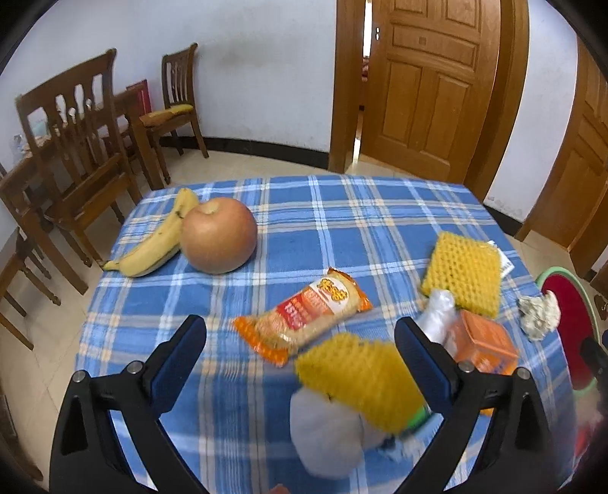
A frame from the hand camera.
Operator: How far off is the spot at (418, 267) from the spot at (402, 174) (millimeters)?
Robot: ~1426mm
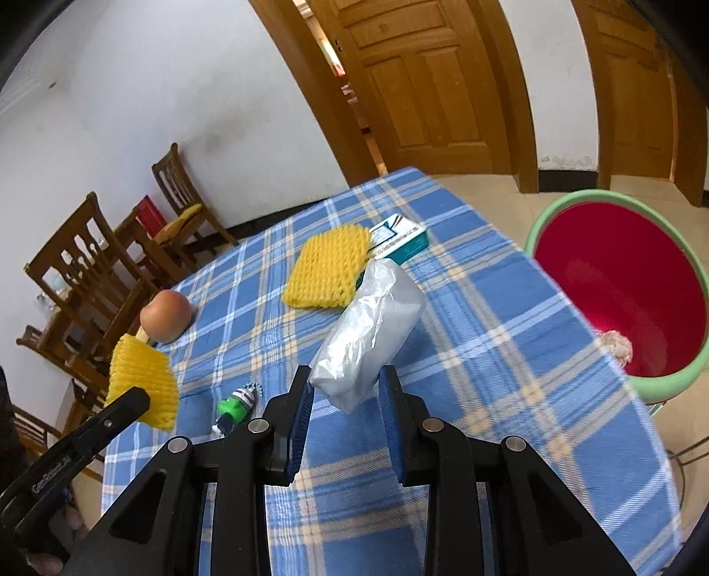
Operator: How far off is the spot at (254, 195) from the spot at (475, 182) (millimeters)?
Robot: ~1319mm
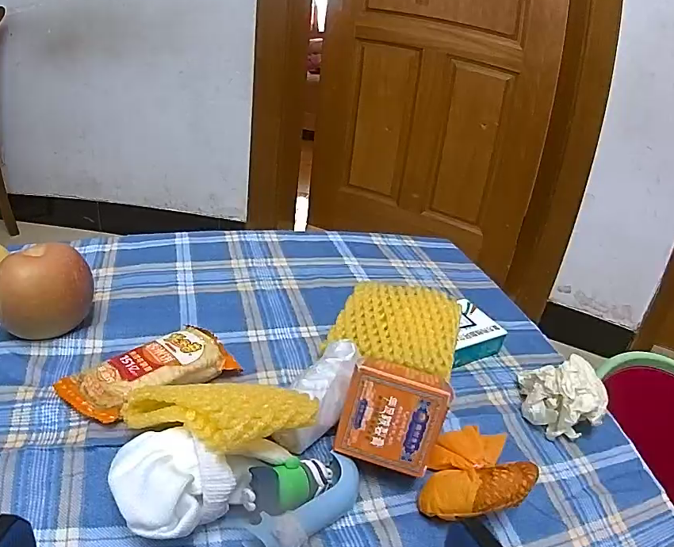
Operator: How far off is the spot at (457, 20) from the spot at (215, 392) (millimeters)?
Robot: ~1546mm
